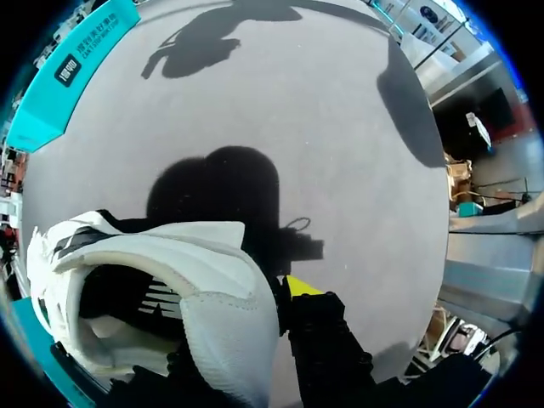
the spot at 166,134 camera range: 5.6 inches
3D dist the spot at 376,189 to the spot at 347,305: 4.7 inches
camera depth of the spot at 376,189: 6.2 inches
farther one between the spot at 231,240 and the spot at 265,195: the spot at 265,195
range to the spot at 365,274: 5.9 inches
